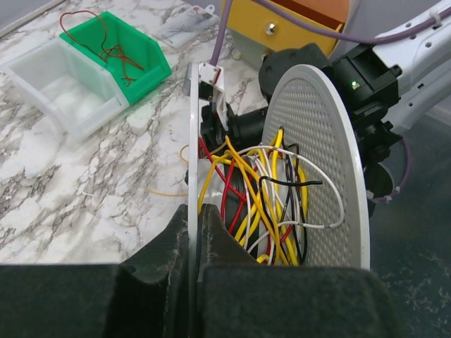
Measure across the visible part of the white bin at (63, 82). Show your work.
Actual size ≈ 18.7 cm
Edges: (25, 53), (109, 119)
Size in the image = √((109 - 25)² + (119 - 53)²) = 107 px
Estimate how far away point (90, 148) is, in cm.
54.6
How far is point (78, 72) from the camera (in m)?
0.59
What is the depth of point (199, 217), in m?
0.12
